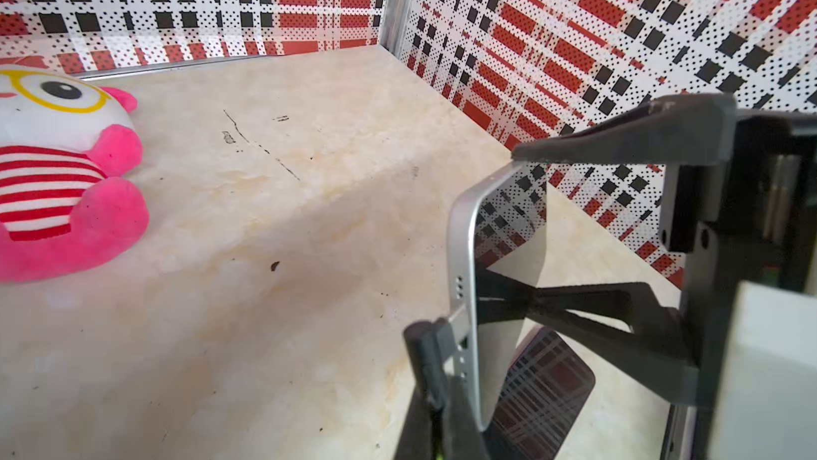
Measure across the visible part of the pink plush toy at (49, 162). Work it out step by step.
Real size: about 16.1 cm
Endpoints: (49, 71), (49, 277)
Size in the image = 277 - 71 = 206 px
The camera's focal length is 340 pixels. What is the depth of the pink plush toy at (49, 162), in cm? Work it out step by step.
Depth = focal length * real size / size in the image = 340 * 16.1 / 206 = 26.6 cm
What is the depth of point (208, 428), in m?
0.235
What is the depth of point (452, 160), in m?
0.534
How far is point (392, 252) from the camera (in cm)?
38.1
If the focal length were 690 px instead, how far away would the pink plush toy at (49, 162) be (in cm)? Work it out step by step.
Depth = focal length * real size / size in the image = 690 * 16.1 / 206 = 53.9 cm
